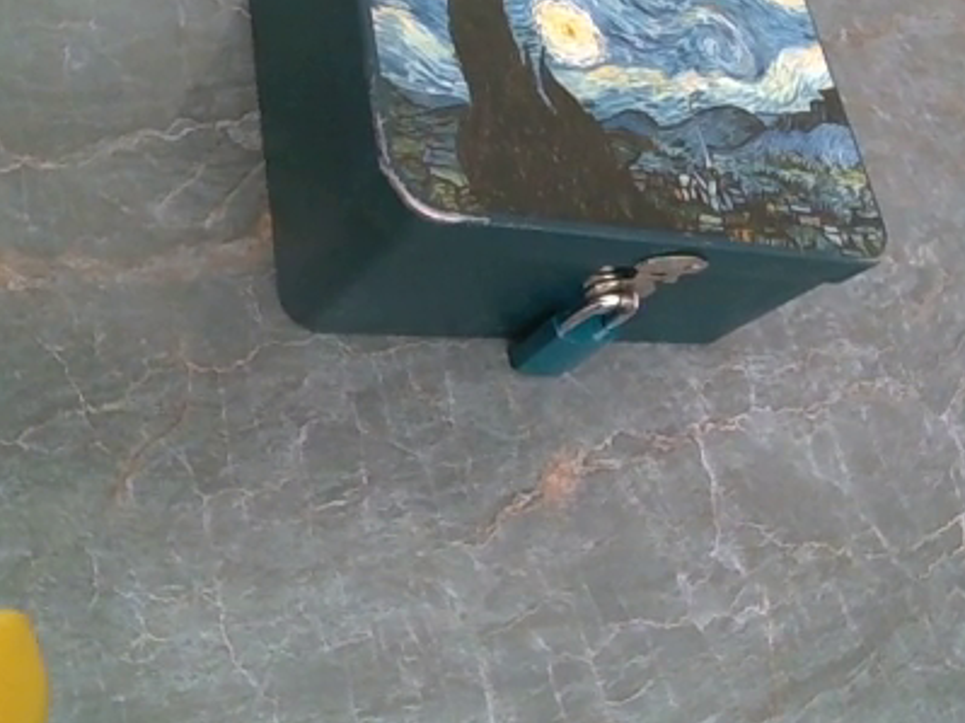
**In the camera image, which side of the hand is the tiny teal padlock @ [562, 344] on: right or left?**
Right

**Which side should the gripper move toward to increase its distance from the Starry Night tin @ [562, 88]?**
Left

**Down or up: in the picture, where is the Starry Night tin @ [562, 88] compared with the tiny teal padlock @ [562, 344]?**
Up

